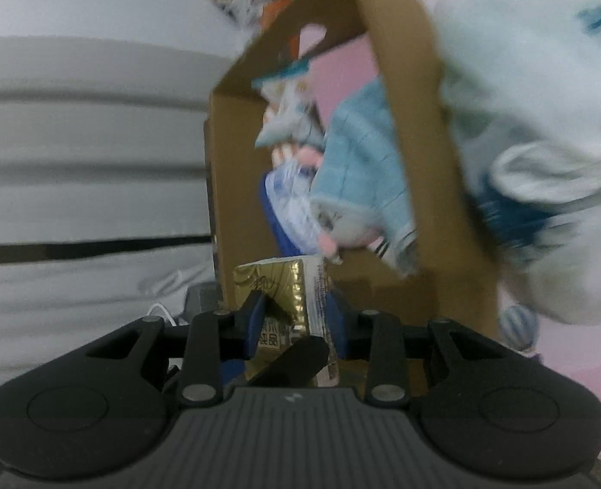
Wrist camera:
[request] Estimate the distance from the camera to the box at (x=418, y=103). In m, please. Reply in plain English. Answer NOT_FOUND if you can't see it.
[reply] The box at (x=418, y=103) is at a depth of 0.189 meters.
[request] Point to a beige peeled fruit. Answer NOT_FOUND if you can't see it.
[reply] NOT_FOUND
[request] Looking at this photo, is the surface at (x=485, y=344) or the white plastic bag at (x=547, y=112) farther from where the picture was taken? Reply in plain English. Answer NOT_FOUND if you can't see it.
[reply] Of the pair the surface at (x=485, y=344) and the white plastic bag at (x=547, y=112), the one farther out is the white plastic bag at (x=547, y=112).
